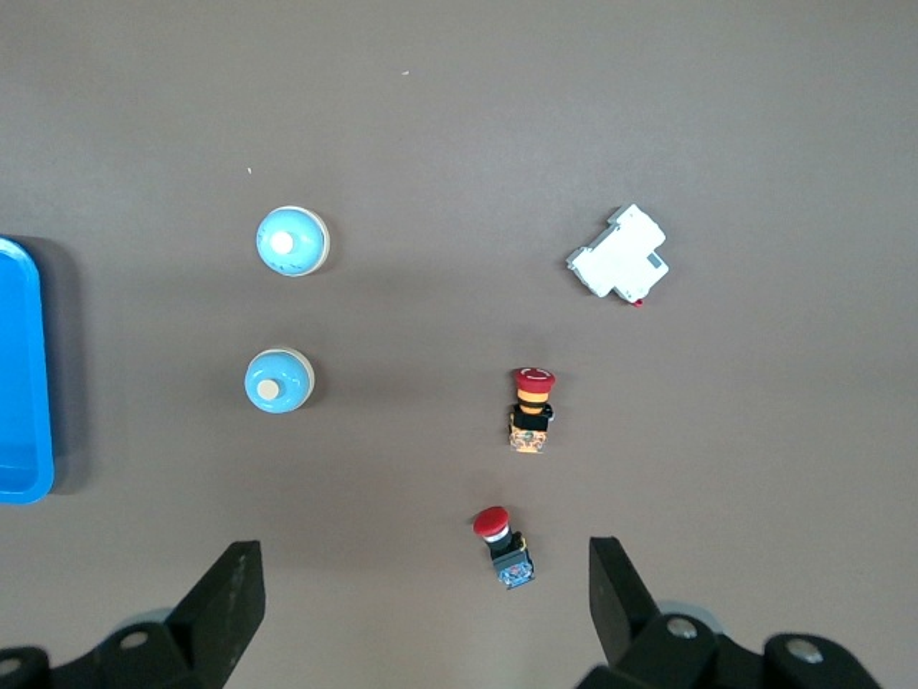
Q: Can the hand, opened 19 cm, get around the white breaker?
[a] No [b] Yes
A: [b] Yes
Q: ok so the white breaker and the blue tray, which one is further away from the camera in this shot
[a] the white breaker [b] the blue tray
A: [b] the blue tray
